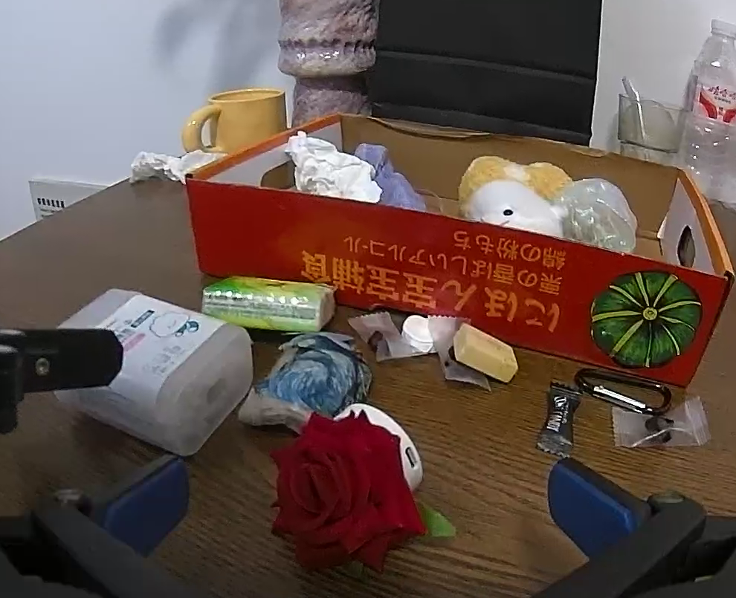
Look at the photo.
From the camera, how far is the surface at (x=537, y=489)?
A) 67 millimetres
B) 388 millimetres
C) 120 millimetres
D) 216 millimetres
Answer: D) 216 millimetres
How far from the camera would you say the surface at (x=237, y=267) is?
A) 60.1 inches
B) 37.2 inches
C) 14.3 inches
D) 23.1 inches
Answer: C) 14.3 inches
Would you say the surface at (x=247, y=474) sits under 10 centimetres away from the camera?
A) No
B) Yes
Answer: A) No
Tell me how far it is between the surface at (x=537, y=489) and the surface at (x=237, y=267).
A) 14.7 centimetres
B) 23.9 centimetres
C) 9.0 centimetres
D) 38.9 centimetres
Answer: B) 23.9 centimetres
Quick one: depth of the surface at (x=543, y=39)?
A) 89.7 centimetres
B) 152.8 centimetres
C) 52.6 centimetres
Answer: C) 52.6 centimetres
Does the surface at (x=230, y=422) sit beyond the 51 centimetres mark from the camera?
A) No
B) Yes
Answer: A) No
